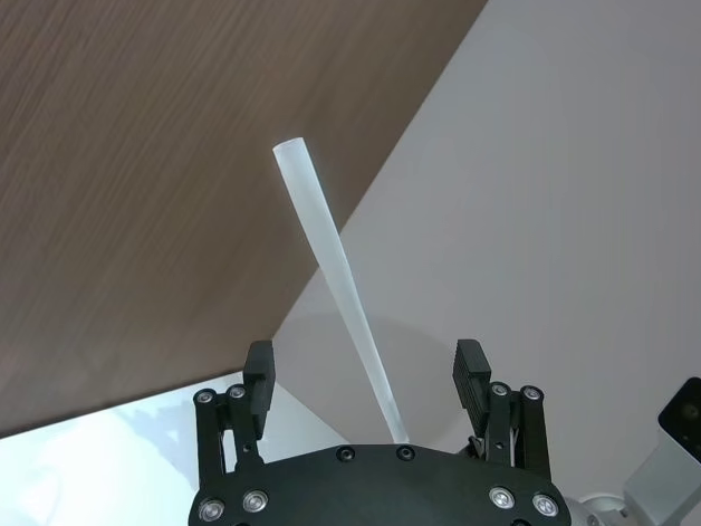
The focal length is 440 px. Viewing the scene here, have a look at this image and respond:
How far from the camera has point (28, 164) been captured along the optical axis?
0.894 feet

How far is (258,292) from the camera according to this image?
0.650 m

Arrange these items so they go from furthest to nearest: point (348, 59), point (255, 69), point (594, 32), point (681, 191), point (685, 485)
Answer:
1. point (594, 32)
2. point (681, 191)
3. point (348, 59)
4. point (255, 69)
5. point (685, 485)

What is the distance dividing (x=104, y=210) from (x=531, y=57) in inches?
25.37

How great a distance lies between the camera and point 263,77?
1.315 ft

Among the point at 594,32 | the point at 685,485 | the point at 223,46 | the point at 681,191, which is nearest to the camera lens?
the point at 685,485

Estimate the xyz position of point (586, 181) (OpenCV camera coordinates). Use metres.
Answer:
(0.350, -0.121, 0.648)

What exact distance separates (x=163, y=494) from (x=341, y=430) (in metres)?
0.377

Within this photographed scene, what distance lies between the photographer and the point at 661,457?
10.73 inches

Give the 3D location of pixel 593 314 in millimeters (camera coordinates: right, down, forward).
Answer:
(357, 76, 642)

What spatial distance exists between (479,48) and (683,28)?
275 mm

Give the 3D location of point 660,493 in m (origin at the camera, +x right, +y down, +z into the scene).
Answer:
(0.195, 0.145, 0.274)

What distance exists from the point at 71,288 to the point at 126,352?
0.137m

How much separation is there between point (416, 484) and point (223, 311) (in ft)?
1.658

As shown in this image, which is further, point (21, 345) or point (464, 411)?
point (464, 411)

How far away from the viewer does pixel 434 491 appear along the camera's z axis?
0.126 metres

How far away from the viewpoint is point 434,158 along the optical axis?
2.371ft

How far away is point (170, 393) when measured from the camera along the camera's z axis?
59.0cm

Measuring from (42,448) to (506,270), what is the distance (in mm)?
619

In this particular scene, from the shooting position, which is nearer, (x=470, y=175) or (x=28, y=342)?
(x=28, y=342)

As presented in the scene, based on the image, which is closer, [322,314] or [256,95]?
[256,95]

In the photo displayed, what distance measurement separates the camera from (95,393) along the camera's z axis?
0.467m

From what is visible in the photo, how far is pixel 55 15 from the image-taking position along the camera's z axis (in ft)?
0.784
